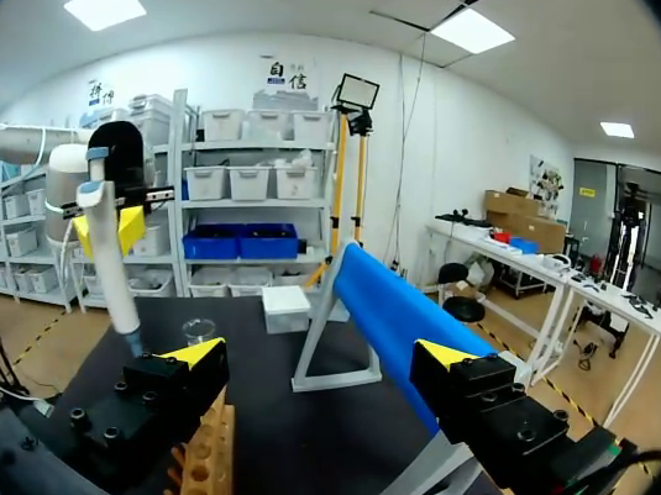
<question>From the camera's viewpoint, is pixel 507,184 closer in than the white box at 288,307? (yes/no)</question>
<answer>no</answer>
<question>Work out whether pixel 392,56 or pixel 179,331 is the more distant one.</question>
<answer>Pixel 392,56, it's more distant.</answer>
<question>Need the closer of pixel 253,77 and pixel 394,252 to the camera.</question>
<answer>I'd say pixel 253,77.</answer>
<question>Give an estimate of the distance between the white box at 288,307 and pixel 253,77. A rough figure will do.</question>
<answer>It comes to 7 feet.</answer>
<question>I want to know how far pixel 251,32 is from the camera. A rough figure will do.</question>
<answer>Its depth is about 6 feet.</answer>
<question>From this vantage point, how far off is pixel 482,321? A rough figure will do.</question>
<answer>7 feet or so.</answer>
